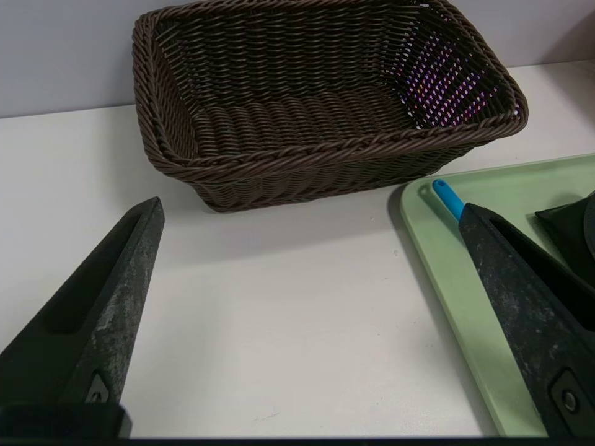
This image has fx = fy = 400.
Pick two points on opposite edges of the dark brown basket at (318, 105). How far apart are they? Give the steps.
Physical span ≈ 29.7 cm
Opposite edges: (138, 117), (503, 65)
Apparent span = √((503 − 138)² + (117 − 65)²) = 369 px
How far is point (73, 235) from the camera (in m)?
0.35
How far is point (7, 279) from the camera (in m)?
0.32
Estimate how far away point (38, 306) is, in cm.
31.2
